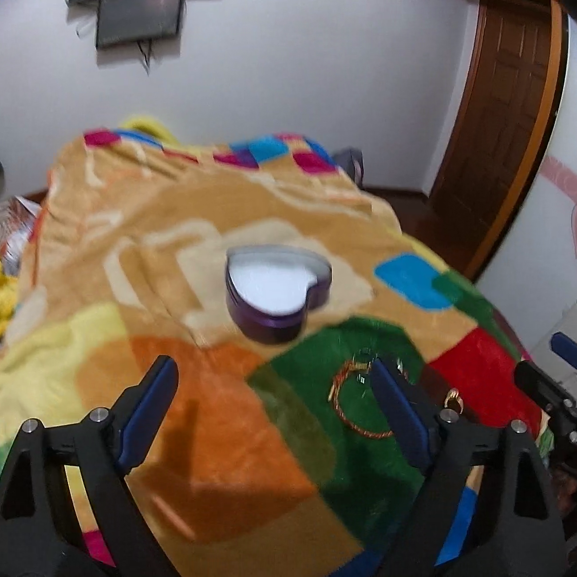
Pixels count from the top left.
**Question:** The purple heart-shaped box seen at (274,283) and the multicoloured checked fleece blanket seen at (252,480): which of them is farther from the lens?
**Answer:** purple heart-shaped box

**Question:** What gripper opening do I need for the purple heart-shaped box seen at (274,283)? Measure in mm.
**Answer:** 95

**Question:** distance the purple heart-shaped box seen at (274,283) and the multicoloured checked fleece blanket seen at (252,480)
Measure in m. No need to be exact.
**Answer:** 0.17

